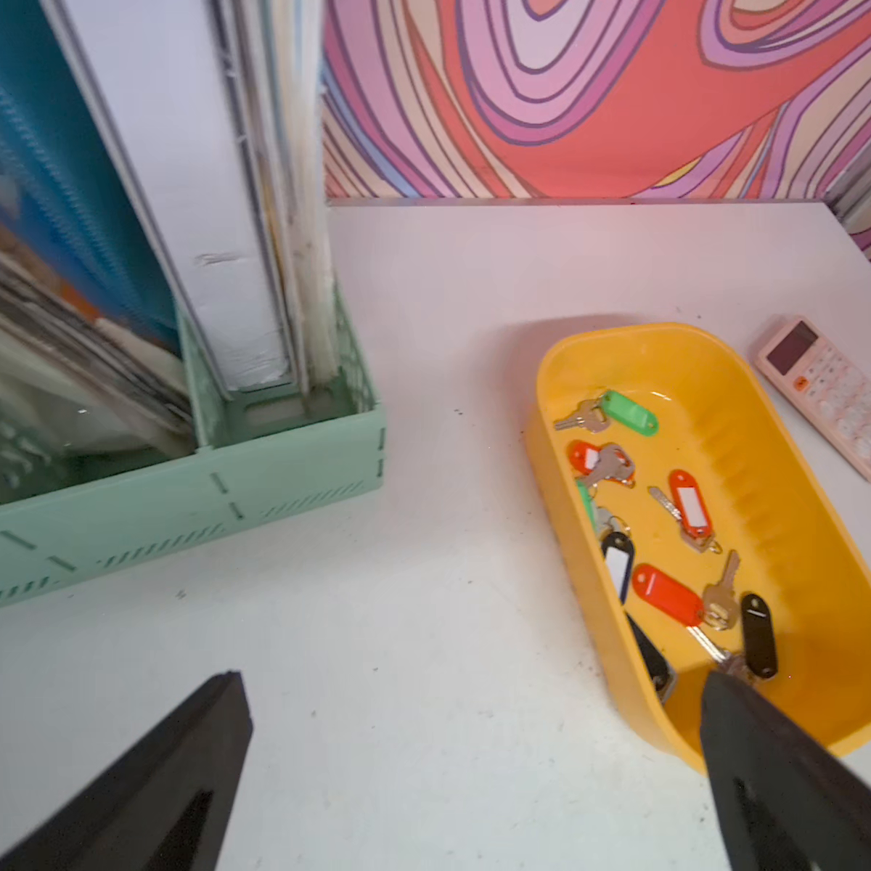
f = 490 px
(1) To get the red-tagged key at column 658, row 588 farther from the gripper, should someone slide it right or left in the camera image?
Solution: right
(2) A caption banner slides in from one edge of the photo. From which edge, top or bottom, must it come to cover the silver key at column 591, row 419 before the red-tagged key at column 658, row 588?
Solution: top
